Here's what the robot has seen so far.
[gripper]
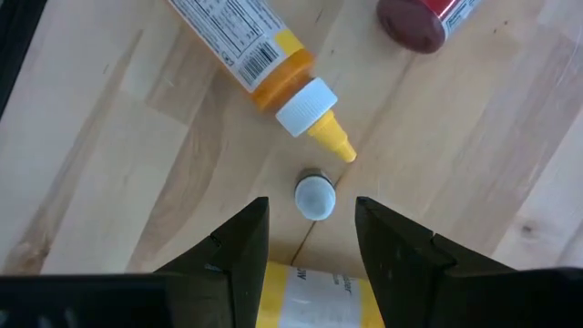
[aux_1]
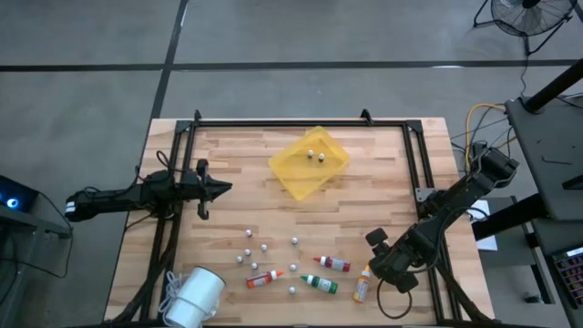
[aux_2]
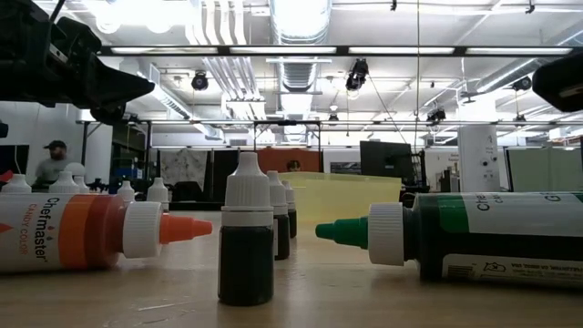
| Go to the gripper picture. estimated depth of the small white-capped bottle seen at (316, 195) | 4.8 in |
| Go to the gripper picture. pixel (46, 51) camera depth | 6.2 in |
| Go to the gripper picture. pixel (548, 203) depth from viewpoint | 6.2 in |
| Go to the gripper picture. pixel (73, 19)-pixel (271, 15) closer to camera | Pixel (271, 15) |
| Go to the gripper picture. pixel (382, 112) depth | 6.1 in |
